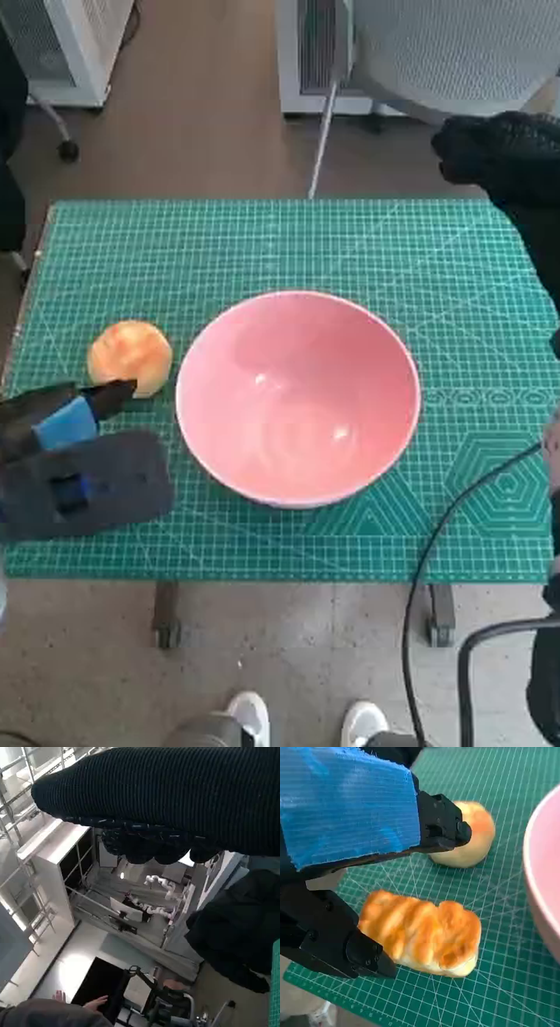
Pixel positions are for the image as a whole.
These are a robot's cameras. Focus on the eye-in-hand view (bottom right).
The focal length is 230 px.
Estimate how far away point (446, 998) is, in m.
0.189
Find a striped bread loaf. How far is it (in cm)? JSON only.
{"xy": [421, 931], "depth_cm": 18.0}
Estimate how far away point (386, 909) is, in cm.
19.5
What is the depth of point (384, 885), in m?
0.264
